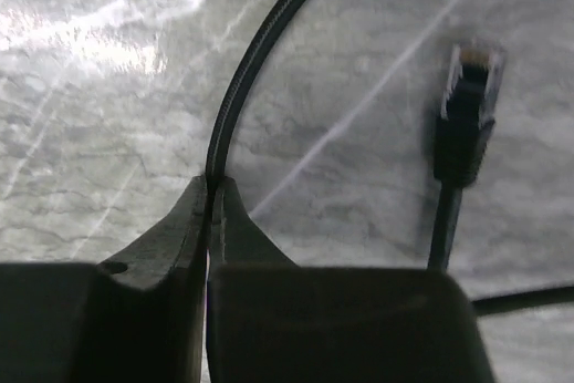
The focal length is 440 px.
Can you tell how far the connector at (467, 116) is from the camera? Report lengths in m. 0.12 meters
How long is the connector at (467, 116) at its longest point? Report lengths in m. 0.04 meters
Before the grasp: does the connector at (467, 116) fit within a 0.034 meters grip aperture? yes
